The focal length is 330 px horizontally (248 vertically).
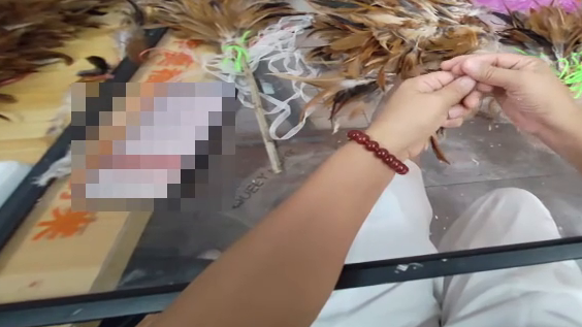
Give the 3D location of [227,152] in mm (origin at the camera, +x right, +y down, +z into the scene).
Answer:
(-64, -20, 442)

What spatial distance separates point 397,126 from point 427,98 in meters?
0.038

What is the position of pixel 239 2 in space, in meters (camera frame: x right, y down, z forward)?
(-0.072, -0.261, 0.427)

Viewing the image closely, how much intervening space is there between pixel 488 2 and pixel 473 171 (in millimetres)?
751

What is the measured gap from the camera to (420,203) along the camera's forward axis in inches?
19.73

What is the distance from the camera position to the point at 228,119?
435 mm

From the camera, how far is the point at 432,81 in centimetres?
25.3

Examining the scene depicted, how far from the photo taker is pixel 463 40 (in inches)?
12.73

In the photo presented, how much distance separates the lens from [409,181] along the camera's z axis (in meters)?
0.510

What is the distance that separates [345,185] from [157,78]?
0.318m

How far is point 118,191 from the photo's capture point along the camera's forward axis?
0.394 m

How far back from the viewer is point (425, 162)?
101.3cm

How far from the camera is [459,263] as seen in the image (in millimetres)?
257

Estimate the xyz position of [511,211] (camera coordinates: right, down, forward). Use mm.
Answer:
(347, 127, 505)

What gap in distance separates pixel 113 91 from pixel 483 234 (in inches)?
20.64

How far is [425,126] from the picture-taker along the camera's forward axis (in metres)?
0.239
